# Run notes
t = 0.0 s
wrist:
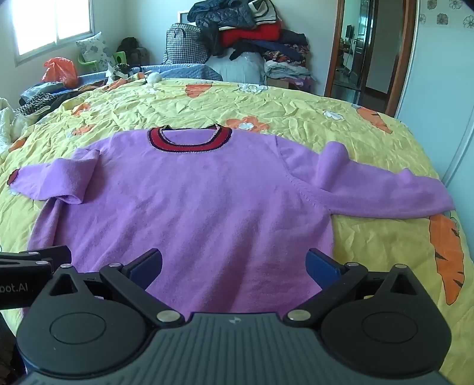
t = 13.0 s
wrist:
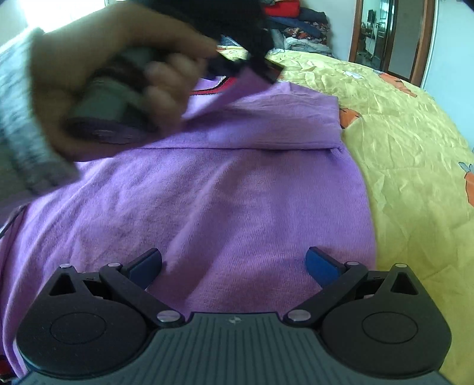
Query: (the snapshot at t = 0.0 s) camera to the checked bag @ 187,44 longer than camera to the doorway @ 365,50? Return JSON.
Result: {"result": false}
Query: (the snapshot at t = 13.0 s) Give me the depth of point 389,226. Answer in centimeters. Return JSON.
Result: {"result_cm": 15.4}
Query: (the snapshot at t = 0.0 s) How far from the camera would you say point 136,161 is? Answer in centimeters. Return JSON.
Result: {"result_cm": 37.2}
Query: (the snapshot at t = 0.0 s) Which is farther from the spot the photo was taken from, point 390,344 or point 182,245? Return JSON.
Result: {"result": "point 182,245"}
